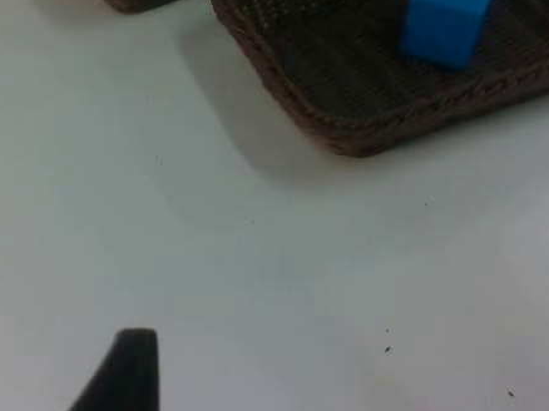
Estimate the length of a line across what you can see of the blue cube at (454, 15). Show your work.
True span ~ 5.0 cm
Edges: (410, 3), (483, 24)
Span in the image = sqrt((483 - 410)**2 + (24 - 3)**2) = 76 px
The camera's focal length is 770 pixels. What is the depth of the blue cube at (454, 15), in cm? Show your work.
Distance from the camera = focal length * true span / span in the image = 770 * 5.0 / 76 = 50.7 cm
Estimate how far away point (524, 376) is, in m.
0.415
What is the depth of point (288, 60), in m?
0.566
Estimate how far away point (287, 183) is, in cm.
51.0
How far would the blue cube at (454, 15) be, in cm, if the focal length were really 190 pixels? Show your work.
Distance from the camera = focal length * true span / span in the image = 190 * 5.0 / 76 = 12.5 cm
